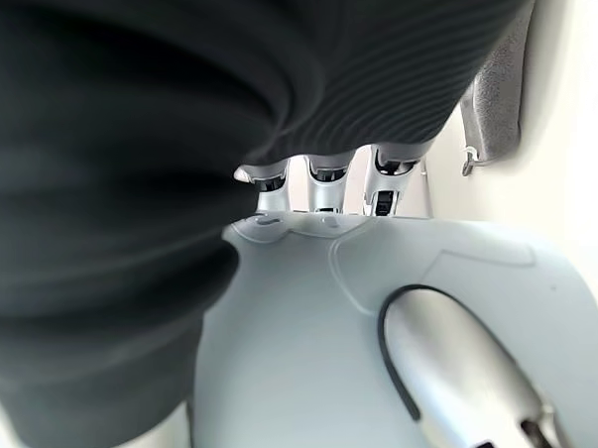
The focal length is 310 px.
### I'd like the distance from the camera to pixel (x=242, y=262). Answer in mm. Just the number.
101

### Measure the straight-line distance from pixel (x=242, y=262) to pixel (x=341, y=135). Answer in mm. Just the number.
49

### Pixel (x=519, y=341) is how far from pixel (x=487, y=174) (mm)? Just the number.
609

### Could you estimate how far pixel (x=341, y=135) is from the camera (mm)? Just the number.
89

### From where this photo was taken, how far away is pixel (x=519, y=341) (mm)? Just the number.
85

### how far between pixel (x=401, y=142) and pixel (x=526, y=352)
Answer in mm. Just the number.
67

